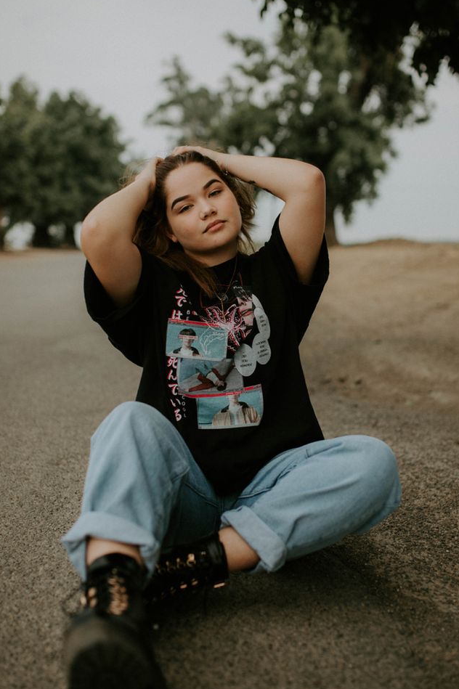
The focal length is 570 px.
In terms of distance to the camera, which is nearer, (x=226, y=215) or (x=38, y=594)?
(x=38, y=594)

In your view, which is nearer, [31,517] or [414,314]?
[31,517]

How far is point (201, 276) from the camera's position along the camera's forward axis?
210 centimetres

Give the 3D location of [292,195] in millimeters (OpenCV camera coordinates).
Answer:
(234, -554, 2154)

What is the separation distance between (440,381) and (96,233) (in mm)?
3429

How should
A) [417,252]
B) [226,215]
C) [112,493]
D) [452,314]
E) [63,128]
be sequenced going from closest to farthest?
[112,493] → [226,215] → [452,314] → [417,252] → [63,128]

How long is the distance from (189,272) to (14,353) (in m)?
3.78

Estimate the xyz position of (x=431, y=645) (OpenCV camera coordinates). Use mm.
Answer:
(551, 821, 1537)

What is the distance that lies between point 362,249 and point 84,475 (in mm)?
11658

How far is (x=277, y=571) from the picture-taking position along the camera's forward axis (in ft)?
6.29

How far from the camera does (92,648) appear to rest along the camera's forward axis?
1.15m

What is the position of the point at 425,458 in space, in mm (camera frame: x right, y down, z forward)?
(1019, 594, 2969)

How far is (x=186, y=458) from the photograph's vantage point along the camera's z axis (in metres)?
1.76

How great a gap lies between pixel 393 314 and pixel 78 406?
15.0ft

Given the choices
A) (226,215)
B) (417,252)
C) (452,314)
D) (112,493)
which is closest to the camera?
(112,493)

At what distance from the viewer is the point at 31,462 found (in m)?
2.89

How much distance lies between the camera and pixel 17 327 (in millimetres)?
6516

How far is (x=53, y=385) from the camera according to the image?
4.38m

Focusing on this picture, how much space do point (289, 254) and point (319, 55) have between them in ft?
57.9

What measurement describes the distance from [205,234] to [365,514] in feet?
3.58

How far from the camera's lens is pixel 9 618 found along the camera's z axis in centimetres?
164

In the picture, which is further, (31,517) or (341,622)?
(31,517)

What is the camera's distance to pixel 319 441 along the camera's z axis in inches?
76.6
